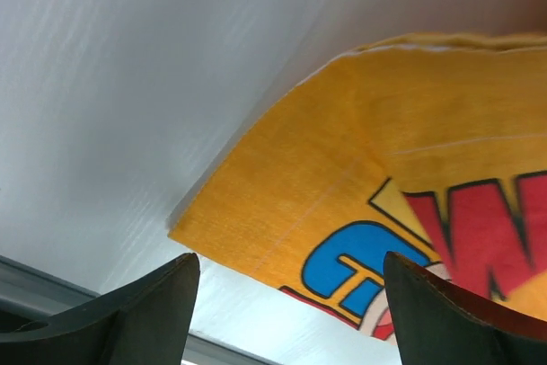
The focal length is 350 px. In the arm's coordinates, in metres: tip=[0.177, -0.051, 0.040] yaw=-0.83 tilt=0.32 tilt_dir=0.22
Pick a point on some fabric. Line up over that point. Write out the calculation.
Fabric: pixel (421, 147)
Going straight down, the gripper lands at: (280, 220)
Gap right in the image ≈ 0.054 m
Gap up in the image ≈ 0.044 m
Image right, in the arm's axes = (cos(yaw), sin(yaw)) = (cos(-0.83), sin(-0.83)) = (0.675, -0.738)
Image up, in the arm's axes = (-sin(yaw), cos(yaw)) = (0.738, 0.675)
Move = gap right × image right + gap up × image up = 0.054 × (0.675, -0.738) + 0.044 × (0.738, 0.675) = (0.069, -0.010) m
New position = tip + move = (0.177, -0.051) + (0.069, -0.010) = (0.246, -0.061) m
Length of the move = √(0.069² + (-0.010)²) = 0.070 m
Lined up before moving (within 0.02 m)? 0.070 ≥ 0.02, so no
